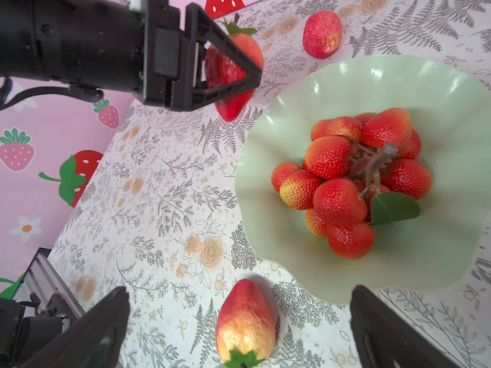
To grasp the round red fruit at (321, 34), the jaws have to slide right.
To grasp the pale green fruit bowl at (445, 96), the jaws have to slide right.
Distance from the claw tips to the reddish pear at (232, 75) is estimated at 14.5 centimeters.
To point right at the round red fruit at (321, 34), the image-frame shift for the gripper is up.
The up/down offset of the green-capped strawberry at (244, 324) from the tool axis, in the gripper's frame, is 12.4 centimeters down.
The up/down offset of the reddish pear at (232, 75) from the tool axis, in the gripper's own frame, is 7.0 centimeters up.
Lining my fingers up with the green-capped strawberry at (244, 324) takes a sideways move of 0.5 centimeters right.
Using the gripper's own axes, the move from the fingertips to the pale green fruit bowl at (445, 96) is 18.1 centimeters right, 5.3 centimeters up and 13.9 centimeters forward.
